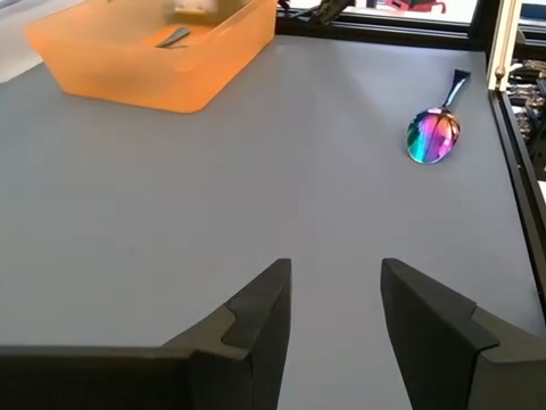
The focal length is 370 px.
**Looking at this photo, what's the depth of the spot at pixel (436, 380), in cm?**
around 7.0 cm

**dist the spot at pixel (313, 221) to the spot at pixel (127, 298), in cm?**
around 12.8 cm

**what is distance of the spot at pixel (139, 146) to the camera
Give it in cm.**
around 33.8 cm

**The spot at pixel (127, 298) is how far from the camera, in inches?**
around 8.8 in

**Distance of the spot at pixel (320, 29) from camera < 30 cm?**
no

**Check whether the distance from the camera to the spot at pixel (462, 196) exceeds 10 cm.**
yes

